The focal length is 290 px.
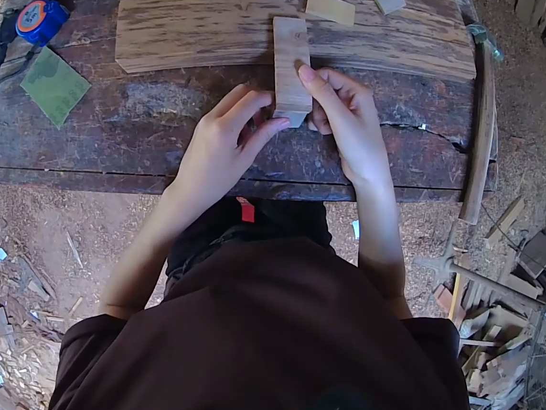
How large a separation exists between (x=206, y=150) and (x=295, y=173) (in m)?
0.11

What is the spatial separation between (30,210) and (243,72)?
4.400 ft

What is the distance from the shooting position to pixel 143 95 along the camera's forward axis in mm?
292

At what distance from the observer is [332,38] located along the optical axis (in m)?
0.27

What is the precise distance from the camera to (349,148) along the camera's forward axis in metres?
0.25

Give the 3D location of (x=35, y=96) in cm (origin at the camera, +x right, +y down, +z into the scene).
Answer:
(-29.4, -13.4, 25.8)

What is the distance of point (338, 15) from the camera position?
0.844 feet

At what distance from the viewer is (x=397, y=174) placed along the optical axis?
347mm

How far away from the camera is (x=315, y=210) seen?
584 millimetres

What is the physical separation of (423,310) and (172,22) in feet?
5.76

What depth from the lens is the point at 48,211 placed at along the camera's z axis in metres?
1.05

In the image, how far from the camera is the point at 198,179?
26.2 cm

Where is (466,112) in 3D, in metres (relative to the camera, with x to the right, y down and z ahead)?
(0.303, -0.127, 0.359)

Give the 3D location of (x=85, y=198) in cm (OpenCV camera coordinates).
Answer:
(-81.3, -1.6, 109.1)

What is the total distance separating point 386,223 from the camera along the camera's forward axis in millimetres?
305

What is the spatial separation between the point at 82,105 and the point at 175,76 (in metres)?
0.12

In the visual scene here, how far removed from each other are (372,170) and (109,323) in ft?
1.08

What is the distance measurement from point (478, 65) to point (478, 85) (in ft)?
0.12
